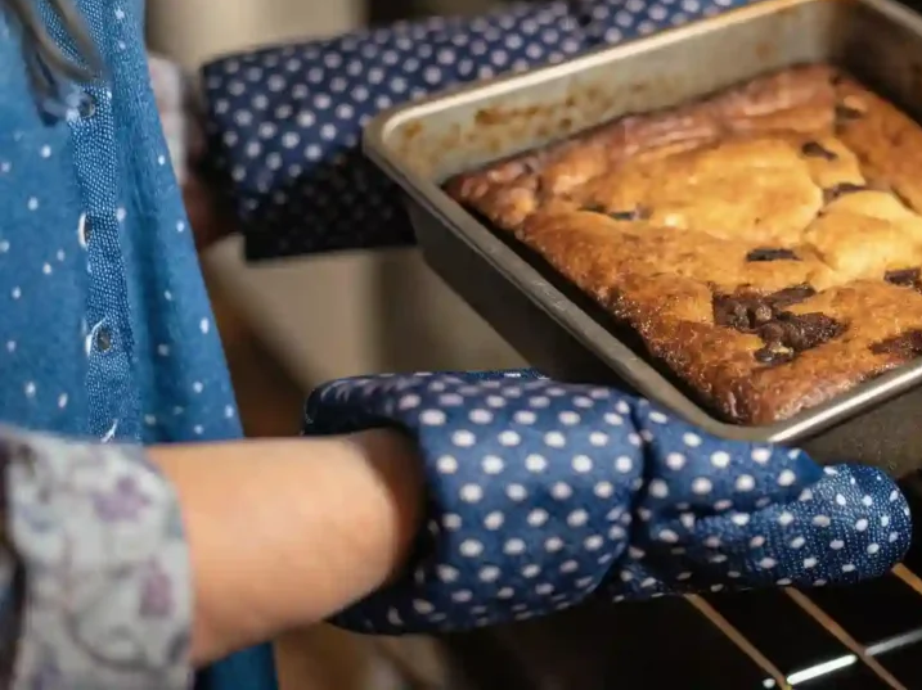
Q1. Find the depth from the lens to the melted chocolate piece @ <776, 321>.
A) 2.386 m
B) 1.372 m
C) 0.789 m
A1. C

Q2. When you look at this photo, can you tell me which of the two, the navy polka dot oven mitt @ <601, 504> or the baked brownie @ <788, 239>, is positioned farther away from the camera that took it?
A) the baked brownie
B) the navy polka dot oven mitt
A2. A

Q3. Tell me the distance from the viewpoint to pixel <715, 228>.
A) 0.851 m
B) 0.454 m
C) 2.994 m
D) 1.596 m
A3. A

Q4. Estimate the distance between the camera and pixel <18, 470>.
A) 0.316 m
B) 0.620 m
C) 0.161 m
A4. B

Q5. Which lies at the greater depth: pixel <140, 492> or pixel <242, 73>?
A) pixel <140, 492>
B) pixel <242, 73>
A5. B

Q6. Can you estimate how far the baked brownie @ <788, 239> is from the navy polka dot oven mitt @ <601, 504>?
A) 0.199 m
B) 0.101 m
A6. A

